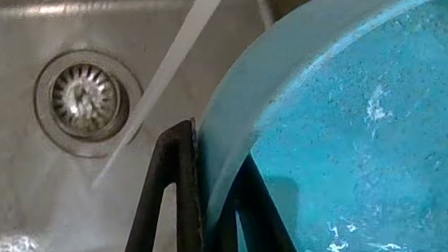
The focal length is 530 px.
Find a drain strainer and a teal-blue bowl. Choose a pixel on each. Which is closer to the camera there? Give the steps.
Drain strainer: at (88, 90), depth ≈ 53.9 cm
Teal-blue bowl: at (442, 103), depth ≈ 14.0 cm
Depths: 14.0 < 53.9
Closer: teal-blue bowl
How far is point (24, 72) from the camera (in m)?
0.516
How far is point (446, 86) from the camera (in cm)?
13.7
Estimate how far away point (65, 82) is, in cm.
52.8
